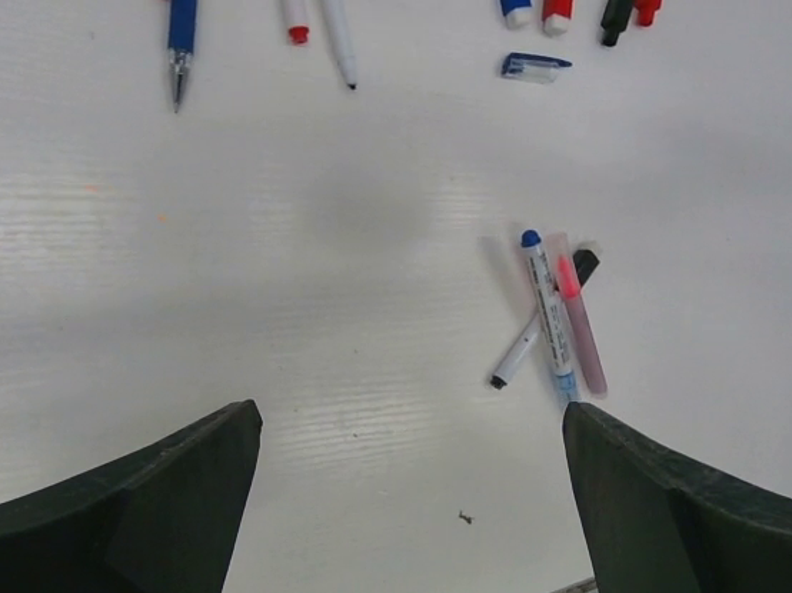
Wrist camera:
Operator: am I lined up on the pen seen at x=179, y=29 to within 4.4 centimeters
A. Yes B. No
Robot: B
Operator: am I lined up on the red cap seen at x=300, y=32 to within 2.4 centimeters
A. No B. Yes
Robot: A
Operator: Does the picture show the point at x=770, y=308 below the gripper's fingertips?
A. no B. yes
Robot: A
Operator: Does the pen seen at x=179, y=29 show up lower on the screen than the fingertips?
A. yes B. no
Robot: B
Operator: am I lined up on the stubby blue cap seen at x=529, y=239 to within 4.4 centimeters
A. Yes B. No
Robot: B
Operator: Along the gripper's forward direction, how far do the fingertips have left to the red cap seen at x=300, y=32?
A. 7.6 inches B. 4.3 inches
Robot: A
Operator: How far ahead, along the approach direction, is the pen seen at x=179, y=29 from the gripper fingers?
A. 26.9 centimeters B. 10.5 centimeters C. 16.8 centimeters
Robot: C
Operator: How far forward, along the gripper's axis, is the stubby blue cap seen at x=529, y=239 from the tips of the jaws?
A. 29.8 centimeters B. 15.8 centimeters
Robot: B
